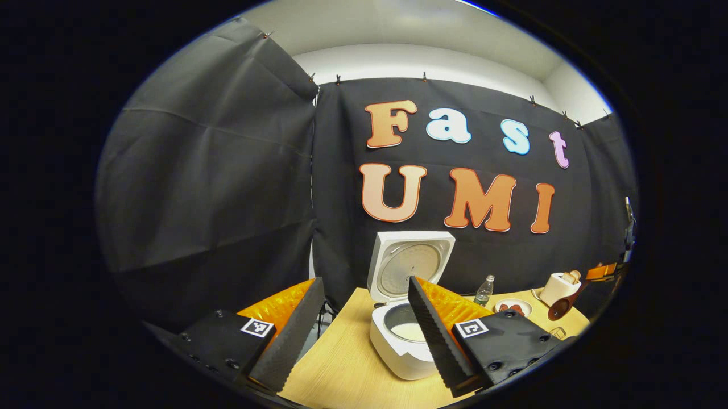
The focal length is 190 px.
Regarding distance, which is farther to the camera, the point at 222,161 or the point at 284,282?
the point at 284,282

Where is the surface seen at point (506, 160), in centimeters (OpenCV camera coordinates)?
(71.4, -25.5, 67.8)

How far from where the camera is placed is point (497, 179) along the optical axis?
2.270 ft

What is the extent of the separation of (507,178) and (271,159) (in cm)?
106.4

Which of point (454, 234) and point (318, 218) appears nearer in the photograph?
point (454, 234)

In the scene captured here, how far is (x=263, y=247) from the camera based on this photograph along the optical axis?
59.1 centimetres

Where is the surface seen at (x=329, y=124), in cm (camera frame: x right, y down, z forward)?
(-19.9, -52.9, 94.3)

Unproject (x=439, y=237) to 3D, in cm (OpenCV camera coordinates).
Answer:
(18.6, 9.0, 41.0)

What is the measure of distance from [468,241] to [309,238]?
32.09 inches

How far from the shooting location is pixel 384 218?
85.2cm

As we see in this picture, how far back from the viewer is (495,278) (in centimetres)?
67.8

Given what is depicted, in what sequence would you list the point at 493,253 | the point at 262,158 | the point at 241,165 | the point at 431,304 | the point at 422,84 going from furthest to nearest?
the point at 422,84, the point at 493,253, the point at 262,158, the point at 241,165, the point at 431,304

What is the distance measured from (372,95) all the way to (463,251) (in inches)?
42.28

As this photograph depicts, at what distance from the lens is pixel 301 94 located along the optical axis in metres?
0.806

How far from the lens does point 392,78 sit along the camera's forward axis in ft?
2.794

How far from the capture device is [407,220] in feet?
2.702

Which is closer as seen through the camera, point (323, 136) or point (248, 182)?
point (248, 182)

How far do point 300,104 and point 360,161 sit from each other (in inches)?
19.65

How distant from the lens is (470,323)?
62mm

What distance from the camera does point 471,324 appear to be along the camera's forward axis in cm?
6.1

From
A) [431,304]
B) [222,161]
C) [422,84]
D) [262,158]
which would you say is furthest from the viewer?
[422,84]

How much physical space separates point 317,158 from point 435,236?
30.70 inches

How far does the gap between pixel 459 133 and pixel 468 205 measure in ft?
1.358
